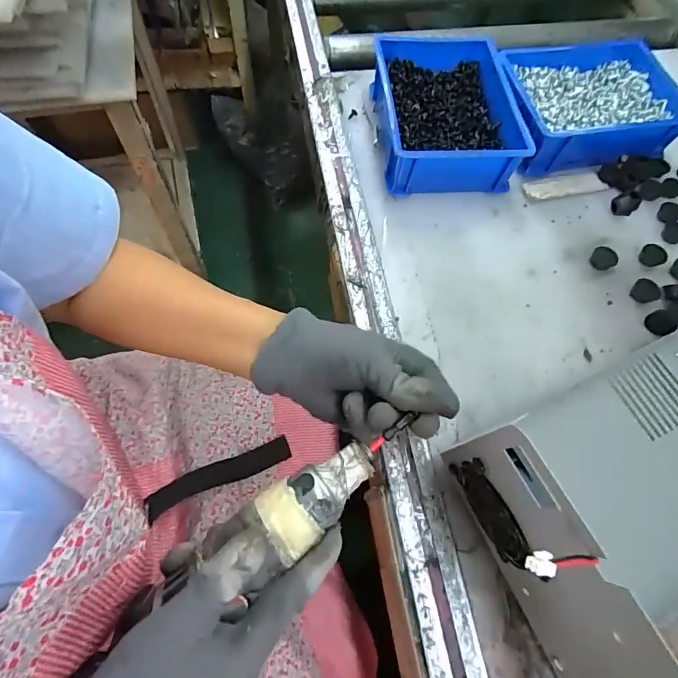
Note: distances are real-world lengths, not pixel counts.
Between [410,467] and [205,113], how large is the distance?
4.215 feet

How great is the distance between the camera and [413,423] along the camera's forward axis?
0.935ft

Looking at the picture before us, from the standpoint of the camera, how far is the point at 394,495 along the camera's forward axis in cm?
34.2

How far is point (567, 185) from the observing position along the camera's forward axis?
0.469 meters

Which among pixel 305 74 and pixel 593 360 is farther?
pixel 305 74

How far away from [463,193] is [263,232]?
1166 millimetres

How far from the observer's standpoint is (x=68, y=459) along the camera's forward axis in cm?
21.0

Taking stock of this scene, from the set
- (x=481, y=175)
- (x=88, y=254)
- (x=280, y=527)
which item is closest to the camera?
(x=280, y=527)

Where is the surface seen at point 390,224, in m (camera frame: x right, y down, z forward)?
(0.056, -0.126, 0.449)

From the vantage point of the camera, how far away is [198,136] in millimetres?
1303

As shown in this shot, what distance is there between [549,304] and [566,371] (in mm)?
69

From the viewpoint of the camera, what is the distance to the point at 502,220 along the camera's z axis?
44.9 cm

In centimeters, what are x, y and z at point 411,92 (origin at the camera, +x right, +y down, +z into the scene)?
(8.8, -29.8, 48.0)

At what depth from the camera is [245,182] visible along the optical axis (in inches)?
55.05

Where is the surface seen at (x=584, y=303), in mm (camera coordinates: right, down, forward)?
(244, -37, 418)

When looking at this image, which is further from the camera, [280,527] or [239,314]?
[239,314]

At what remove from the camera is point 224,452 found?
17.11 inches

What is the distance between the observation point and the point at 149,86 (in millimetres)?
1047

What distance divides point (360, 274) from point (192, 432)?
0.758 feet

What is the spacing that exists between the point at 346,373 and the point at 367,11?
2.298 feet

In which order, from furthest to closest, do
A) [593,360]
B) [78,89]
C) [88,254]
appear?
[78,89] → [593,360] → [88,254]

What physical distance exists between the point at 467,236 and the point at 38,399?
393mm

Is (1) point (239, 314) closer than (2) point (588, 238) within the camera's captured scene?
Yes
